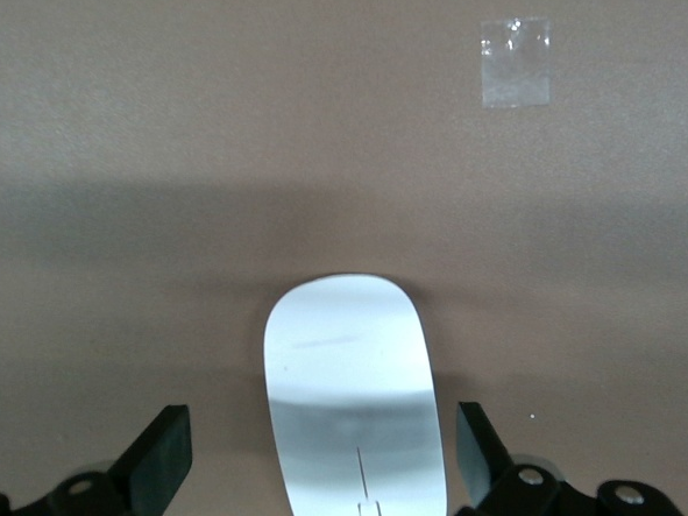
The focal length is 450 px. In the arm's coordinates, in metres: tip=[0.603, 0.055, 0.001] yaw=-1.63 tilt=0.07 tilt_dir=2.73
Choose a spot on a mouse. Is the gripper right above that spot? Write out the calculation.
Mouse: pixel (356, 412)
Going straight down, the gripper lands at: (325, 412)
Offset right in the picture: about 0.011 m
Offset up in the picture: about 0.000 m
Picture right, in the arm's axes = (cos(yaw), sin(yaw)) = (cos(-1.63), sin(-1.63)) = (-0.059, -0.998)
Picture up, in the arm's axes = (-sin(yaw), cos(yaw)) = (0.998, -0.059)
Move = offset right * picture right + offset up * picture up = 0.011 * (-0.059, -0.998) + 0.000 * (0.998, -0.059) = (-0.001, -0.011) m
New position = tip + move = (0.603, 0.055) + (-0.001, -0.011) = (0.602, 0.044) m
Length of the move = sqrt((-0.001)^2 + (-0.011)^2) = 0.011 m
Lined up (within 0.02 m)? 0.011 < 0.02, so yes
